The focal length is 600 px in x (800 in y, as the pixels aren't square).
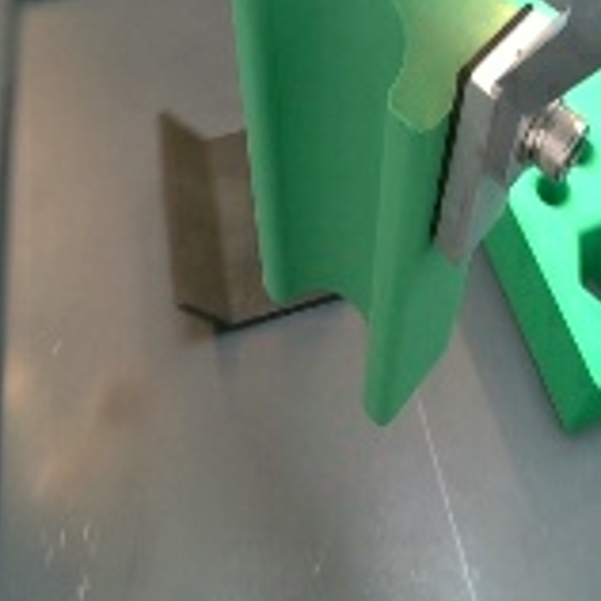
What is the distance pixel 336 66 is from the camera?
149 mm

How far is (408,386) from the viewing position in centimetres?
19.1

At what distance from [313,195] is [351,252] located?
0.063 ft

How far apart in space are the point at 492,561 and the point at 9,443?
278 mm

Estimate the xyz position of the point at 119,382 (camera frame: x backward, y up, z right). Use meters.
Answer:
(-0.370, -0.037, -0.110)

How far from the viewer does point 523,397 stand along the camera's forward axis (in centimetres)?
35.5

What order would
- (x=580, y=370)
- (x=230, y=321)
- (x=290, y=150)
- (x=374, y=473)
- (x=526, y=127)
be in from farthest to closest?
1. (x=230, y=321)
2. (x=374, y=473)
3. (x=580, y=370)
4. (x=290, y=150)
5. (x=526, y=127)

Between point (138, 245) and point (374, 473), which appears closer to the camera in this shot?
point (374, 473)

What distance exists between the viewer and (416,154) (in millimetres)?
116

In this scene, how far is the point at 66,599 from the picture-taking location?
323 millimetres

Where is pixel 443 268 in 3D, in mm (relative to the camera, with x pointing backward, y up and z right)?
(-157, 7, 38)

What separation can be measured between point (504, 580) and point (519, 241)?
0.141m

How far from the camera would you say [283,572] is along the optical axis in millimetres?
324

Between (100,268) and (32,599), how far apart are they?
0.155m

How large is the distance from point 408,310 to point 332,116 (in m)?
0.044

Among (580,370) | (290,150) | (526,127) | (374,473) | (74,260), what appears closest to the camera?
(526,127)

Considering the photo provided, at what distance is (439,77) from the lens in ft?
0.380

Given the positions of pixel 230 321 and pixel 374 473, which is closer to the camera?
pixel 374 473

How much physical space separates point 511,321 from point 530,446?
62 mm

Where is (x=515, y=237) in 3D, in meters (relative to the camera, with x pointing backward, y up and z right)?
(-0.351, 0.028, 0.129)

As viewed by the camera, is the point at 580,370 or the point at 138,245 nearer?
the point at 580,370

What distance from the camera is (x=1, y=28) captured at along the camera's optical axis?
48.6 centimetres

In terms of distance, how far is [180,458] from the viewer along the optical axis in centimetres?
35.0
